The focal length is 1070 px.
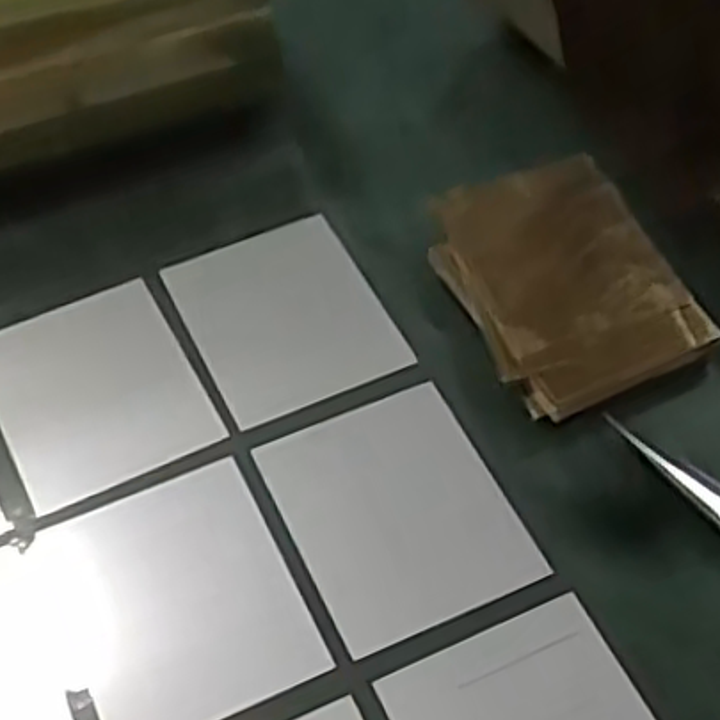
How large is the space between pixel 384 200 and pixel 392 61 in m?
0.10

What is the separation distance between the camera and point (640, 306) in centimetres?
45.2

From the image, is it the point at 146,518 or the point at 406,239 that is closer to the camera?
the point at 146,518

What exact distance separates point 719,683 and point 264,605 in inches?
6.33

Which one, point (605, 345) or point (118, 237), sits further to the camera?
point (118, 237)

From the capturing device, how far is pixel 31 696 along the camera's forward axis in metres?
0.36

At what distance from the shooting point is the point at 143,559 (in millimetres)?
395

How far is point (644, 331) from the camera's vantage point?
0.45 meters

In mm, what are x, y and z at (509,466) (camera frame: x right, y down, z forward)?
(58, 41, 412)

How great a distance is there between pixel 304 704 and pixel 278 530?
2.65 inches

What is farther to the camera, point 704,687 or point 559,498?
point 559,498

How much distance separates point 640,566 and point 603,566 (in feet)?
0.04

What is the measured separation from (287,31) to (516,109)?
0.14 meters

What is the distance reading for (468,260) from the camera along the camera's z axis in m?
0.47

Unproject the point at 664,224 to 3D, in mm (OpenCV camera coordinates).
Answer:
(131, -57, 467)

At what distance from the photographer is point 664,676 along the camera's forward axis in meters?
0.35

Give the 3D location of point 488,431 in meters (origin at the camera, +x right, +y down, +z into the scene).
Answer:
(0.051, 0.028, 0.424)

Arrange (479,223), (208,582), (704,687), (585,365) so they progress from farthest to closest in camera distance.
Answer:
(479,223)
(585,365)
(208,582)
(704,687)

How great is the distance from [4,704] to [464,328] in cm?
23.1

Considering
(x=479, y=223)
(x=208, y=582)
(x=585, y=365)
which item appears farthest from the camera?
(x=479, y=223)

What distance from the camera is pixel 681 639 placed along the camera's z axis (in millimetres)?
365

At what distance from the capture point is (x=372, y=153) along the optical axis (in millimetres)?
525

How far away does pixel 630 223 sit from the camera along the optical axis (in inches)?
18.77
